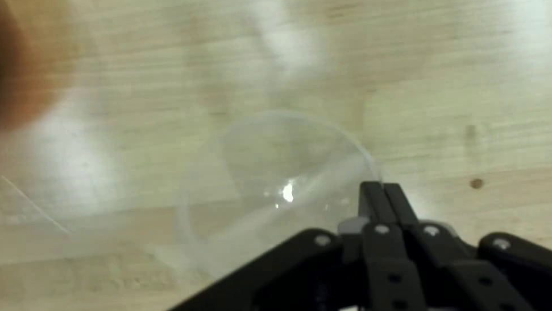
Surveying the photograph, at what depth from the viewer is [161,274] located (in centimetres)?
24.3

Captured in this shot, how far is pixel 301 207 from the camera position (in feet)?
0.710

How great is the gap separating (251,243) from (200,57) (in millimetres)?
100

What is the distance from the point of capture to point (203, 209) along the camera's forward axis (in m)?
0.224

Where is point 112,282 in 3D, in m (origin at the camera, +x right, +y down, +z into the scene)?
(-0.094, 0.074, 0.248)

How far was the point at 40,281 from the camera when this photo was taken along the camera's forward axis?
0.253 metres

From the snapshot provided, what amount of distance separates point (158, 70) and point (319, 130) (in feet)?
0.263

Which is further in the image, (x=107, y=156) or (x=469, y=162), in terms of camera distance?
(x=107, y=156)

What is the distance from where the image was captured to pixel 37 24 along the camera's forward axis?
0.201 meters

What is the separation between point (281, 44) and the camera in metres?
0.190

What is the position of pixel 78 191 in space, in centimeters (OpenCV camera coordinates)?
(-10.4, 1.9, 22.9)

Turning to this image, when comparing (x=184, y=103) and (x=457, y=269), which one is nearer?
(x=457, y=269)

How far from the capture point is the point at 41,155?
0.224 metres

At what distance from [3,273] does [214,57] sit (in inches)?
7.16

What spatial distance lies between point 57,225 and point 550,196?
26.2 centimetres

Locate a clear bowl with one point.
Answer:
[280,186]

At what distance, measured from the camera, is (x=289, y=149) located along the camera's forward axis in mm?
207

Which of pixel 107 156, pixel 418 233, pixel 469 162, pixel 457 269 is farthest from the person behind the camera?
pixel 107 156
